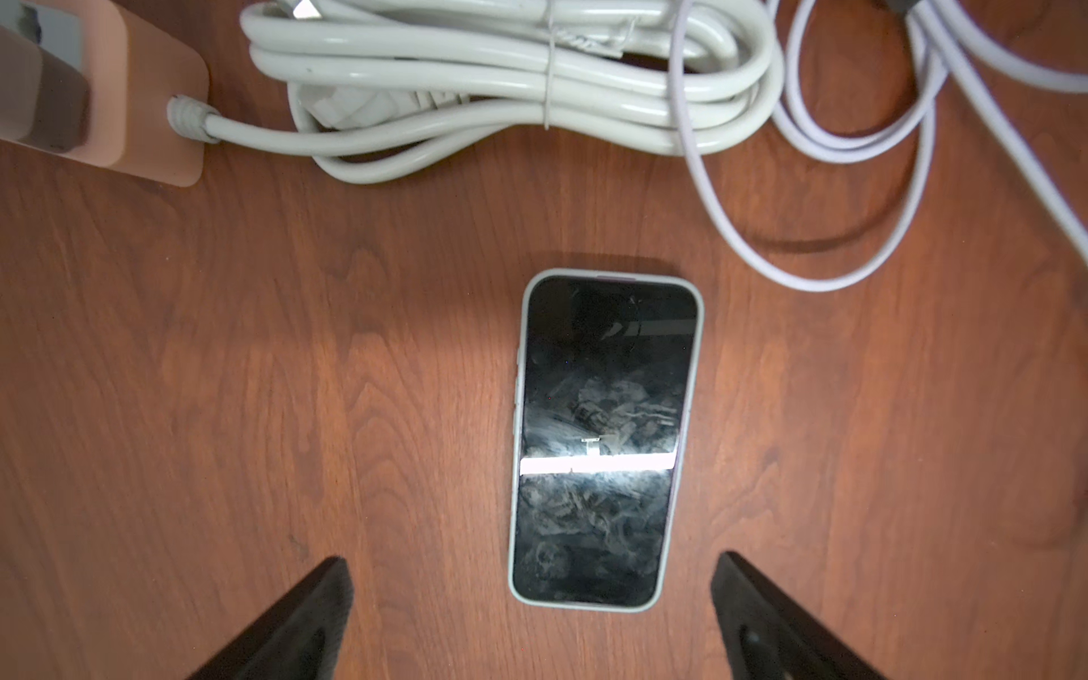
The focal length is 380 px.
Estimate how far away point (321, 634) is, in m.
0.079
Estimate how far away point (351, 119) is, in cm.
13.3
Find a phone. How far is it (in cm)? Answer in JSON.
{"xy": [610, 329], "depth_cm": 15.8}
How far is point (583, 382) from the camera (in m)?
0.163
